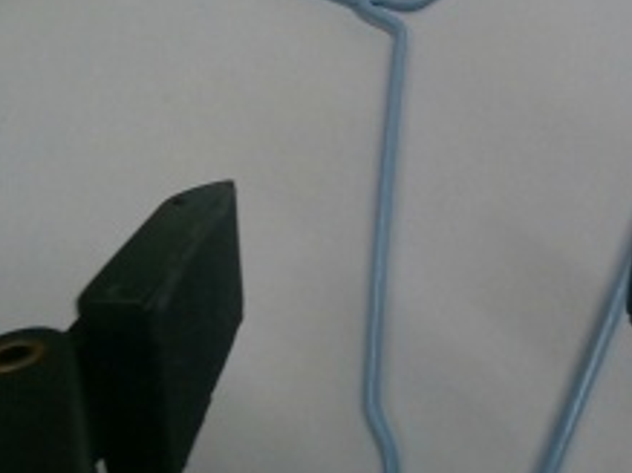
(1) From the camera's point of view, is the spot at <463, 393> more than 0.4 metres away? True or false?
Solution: false
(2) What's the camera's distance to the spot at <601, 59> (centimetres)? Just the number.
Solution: 20.2
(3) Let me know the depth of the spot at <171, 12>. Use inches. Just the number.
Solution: 9.3
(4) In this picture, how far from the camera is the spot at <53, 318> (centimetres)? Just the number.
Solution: 20.3
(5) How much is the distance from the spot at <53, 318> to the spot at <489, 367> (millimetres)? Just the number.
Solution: 132
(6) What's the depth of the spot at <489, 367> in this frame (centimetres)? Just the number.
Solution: 17.6
